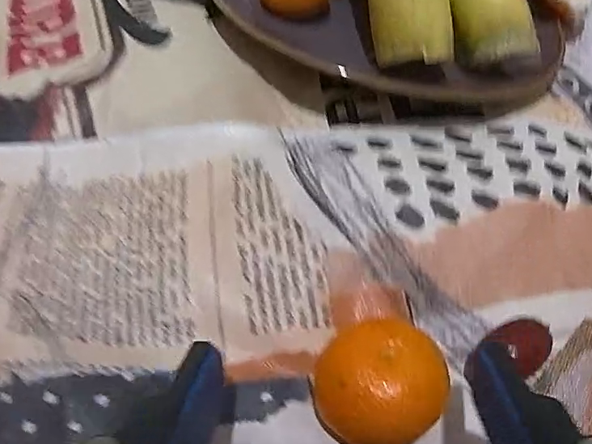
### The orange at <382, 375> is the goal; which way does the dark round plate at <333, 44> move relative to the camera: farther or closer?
Closer.

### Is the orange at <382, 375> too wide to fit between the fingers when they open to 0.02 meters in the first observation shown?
Yes.

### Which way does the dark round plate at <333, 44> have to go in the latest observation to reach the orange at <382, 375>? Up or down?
Down.

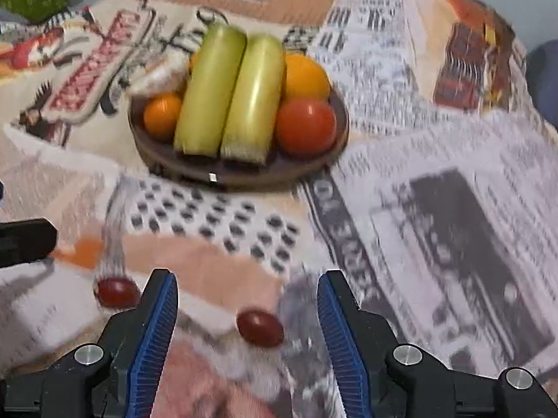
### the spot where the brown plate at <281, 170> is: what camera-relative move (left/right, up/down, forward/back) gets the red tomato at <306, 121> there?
0.019 meters left, 0.036 meters down, 0.001 meters back.

